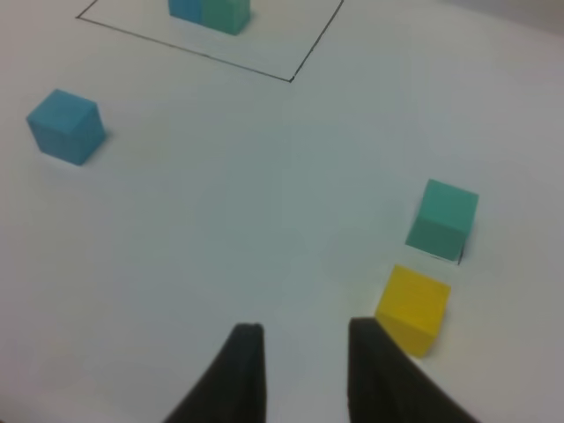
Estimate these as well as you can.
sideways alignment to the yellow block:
right: 9.0 centimetres
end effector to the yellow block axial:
20.5 centimetres
